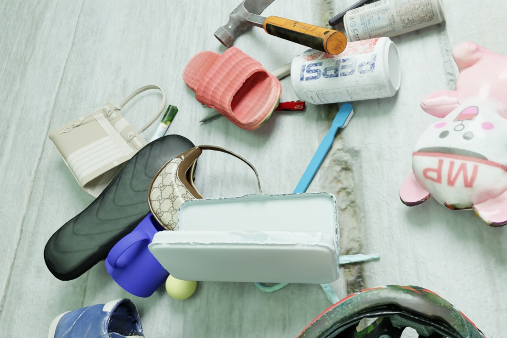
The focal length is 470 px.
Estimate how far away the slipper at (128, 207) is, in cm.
70.8
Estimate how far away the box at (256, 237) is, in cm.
56.4
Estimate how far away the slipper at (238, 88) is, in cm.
72.9
